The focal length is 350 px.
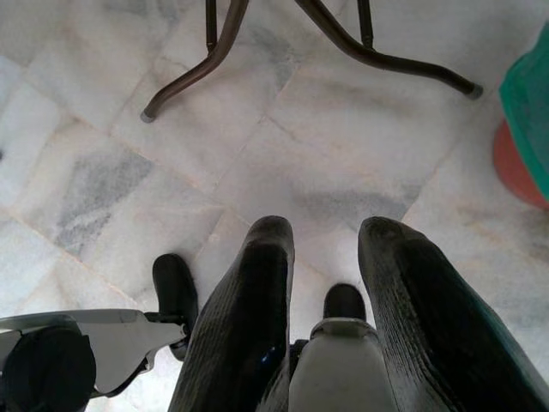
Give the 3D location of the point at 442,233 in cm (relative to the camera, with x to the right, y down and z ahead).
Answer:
(29.5, 5.4, 61.0)

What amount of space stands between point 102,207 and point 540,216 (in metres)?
0.822

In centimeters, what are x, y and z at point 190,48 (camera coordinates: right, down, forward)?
(-17.6, -32.2, 72.1)

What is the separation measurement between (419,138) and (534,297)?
328 mm

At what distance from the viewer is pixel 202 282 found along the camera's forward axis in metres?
0.665

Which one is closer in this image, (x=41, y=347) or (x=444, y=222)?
(x=41, y=347)

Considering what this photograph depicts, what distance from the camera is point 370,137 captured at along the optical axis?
64.9cm

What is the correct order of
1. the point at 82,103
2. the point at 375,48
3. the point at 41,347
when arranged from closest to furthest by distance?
1. the point at 41,347
2. the point at 375,48
3. the point at 82,103

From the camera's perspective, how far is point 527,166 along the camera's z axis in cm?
45.6

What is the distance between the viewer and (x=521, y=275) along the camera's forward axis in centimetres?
58.5

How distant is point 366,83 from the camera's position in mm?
660

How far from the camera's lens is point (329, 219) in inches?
25.28

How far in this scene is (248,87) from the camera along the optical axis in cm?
69.7

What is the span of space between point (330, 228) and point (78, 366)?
0.441m

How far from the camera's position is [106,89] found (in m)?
0.750

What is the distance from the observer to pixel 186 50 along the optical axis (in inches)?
28.44

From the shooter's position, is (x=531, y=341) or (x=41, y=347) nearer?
(x=41, y=347)

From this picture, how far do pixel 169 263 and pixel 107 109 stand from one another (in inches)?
14.45

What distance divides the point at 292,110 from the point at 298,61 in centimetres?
10.0

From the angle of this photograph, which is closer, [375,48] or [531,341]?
[531,341]

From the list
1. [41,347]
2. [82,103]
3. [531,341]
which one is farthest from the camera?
[82,103]

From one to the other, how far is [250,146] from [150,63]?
291mm

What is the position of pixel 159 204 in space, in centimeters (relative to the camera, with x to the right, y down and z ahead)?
(-23.3, 0.3, 70.0)
